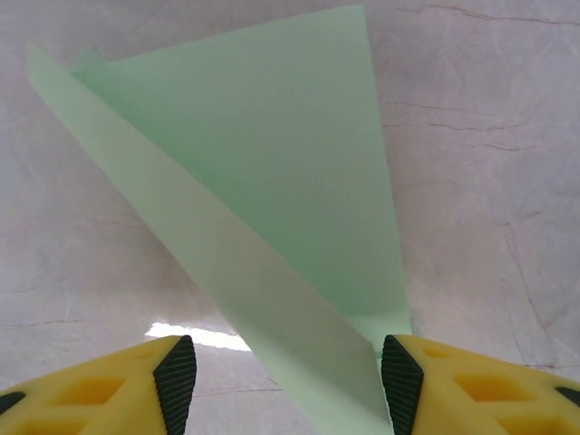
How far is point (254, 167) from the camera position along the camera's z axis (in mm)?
102

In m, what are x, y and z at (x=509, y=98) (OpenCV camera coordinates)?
(0.067, -0.036, 0.105)

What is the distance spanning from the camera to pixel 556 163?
110 mm

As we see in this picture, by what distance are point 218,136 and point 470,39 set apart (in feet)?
0.254

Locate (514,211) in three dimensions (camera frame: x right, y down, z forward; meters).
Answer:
(0.074, -0.002, 0.113)

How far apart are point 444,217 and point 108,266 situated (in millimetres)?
106

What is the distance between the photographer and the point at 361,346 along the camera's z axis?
0.381 ft

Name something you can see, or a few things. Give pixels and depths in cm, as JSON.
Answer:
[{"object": "paper plane", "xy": [272, 181], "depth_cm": 10.4}]

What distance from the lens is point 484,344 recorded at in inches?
4.83

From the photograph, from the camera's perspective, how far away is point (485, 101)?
0.105 meters

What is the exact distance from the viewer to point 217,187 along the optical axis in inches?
4.05

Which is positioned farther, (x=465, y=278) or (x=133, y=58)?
(x=465, y=278)

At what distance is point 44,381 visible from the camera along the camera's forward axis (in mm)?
66

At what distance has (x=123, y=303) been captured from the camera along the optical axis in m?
0.112

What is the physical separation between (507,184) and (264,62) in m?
0.084
